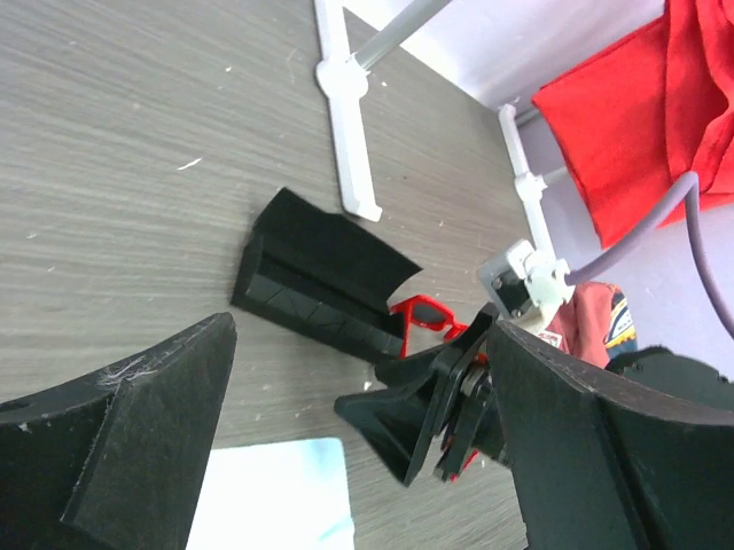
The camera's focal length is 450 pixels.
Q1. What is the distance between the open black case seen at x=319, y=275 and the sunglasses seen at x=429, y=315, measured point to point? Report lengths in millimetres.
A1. About 136 millimetres apart.

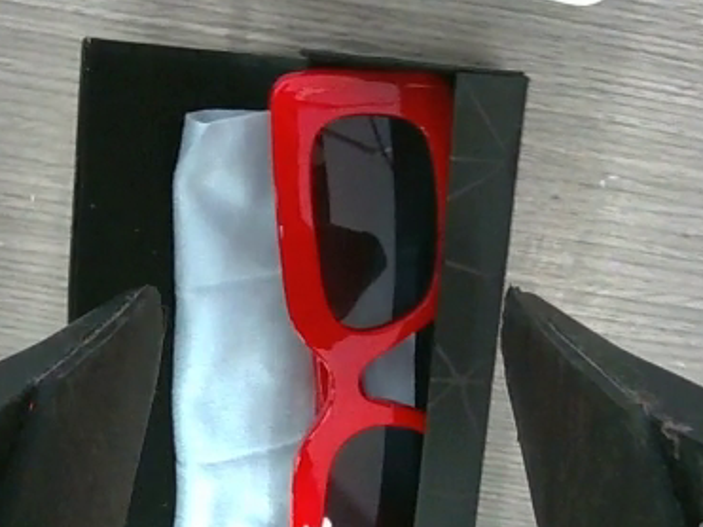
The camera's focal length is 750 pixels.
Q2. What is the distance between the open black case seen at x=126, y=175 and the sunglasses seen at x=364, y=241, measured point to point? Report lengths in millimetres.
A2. About 53 millimetres apart.

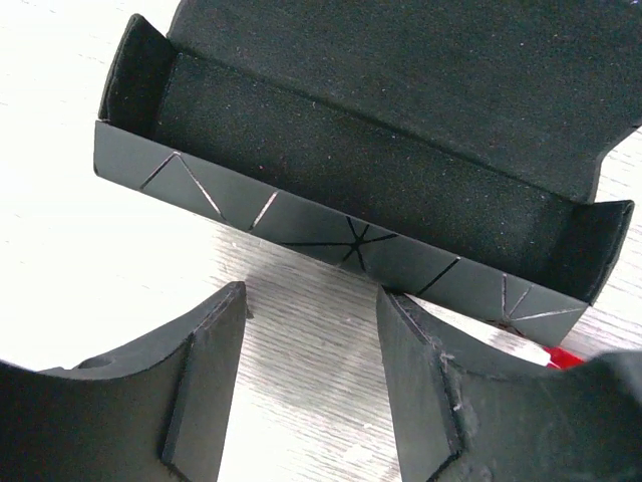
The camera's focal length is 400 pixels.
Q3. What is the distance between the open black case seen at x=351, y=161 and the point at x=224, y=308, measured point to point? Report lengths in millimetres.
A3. About 69 millimetres apart.

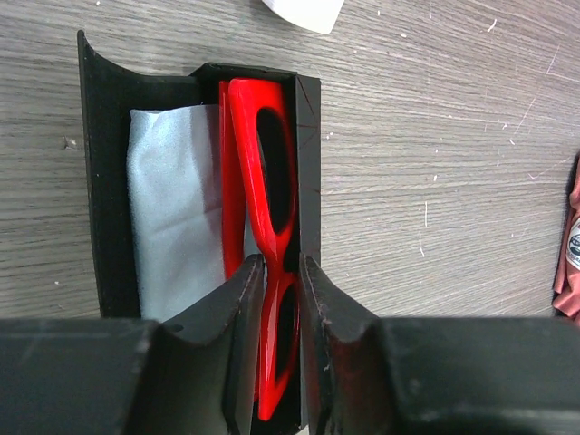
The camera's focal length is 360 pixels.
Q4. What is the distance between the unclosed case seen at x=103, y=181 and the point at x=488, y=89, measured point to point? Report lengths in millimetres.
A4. About 261 millimetres apart.

